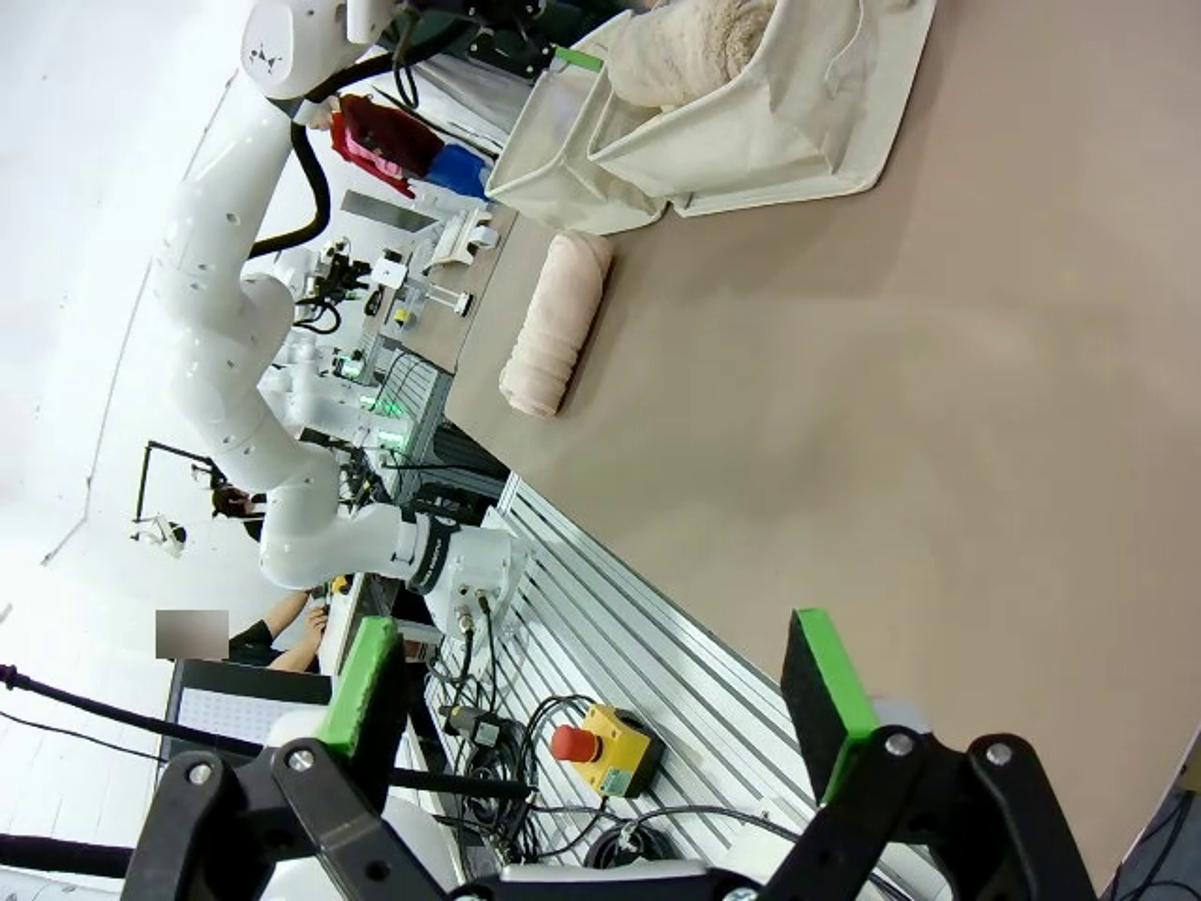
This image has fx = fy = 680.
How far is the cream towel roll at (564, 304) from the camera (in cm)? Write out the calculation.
Actual span: about 21.2 cm
Edge pixels: (523, 412), (590, 237)
Span in pixels = sqrt((590 - 523)^2 + (412 - 237)^2) = 187 px
Distance = focal length * actual span / span in pixels = 680 * 21.2 / 187 = 77.1 cm
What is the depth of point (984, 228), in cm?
34.7
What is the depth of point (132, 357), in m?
3.969
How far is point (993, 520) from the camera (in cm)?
30.2
